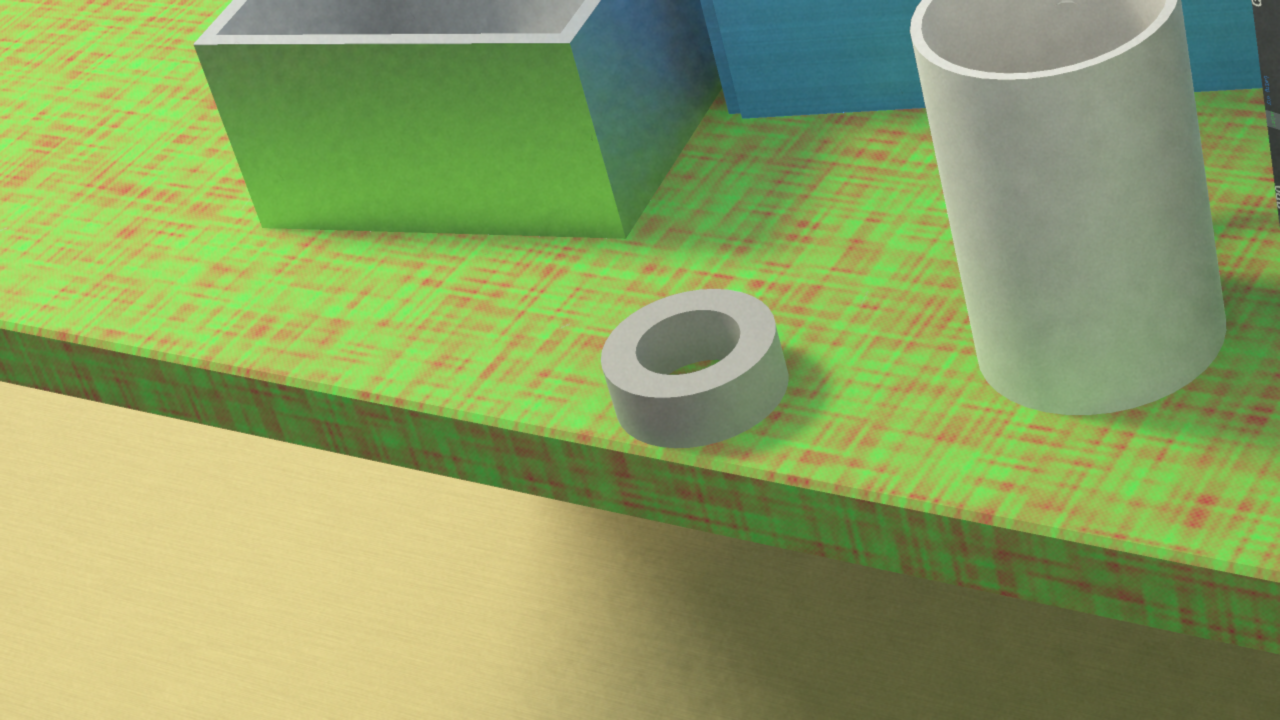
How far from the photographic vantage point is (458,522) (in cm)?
198.6

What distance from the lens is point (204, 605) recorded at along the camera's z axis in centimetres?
197.8

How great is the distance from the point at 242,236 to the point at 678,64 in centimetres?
16.5

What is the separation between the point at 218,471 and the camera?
2107 millimetres

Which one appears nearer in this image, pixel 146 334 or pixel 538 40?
pixel 538 40

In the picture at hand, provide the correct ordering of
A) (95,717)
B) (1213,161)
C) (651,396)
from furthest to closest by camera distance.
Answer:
(95,717), (1213,161), (651,396)

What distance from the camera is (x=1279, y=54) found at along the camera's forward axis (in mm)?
733

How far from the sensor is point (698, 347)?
0.85m

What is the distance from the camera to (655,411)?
2.681ft

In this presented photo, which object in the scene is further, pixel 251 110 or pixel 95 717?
pixel 95 717

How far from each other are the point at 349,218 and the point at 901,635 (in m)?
0.89

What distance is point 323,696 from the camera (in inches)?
73.51

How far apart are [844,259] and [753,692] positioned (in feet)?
3.02

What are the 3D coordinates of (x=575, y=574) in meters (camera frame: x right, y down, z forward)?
(-0.044, 0.146, 1.908)

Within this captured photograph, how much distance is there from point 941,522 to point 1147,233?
9.7 centimetres

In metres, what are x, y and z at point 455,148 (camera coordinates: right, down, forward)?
(-0.061, -0.070, 0.925)

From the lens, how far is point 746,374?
81.4 cm
